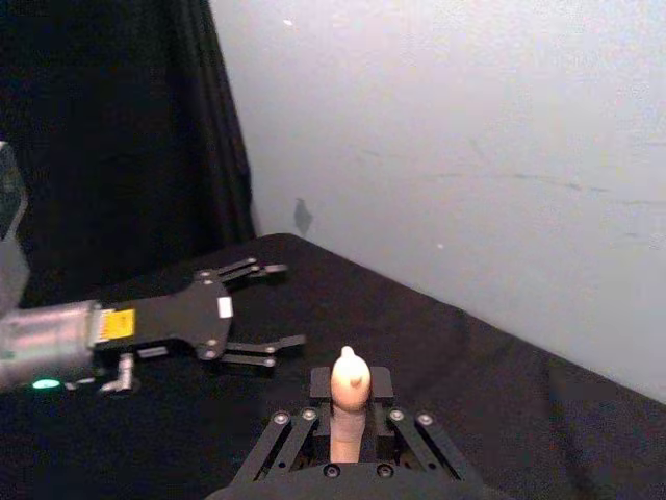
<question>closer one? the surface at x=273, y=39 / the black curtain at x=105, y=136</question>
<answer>the surface at x=273, y=39</answer>
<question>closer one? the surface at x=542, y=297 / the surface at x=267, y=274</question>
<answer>the surface at x=267, y=274</answer>
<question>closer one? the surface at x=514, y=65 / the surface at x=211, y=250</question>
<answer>the surface at x=514, y=65</answer>
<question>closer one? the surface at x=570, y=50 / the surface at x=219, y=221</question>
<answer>the surface at x=570, y=50</answer>
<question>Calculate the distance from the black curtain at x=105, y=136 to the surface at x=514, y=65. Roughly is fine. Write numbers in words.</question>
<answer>seven hundred thirty-eight millimetres</answer>
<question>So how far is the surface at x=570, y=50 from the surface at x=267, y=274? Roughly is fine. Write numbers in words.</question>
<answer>three hundred five millimetres</answer>
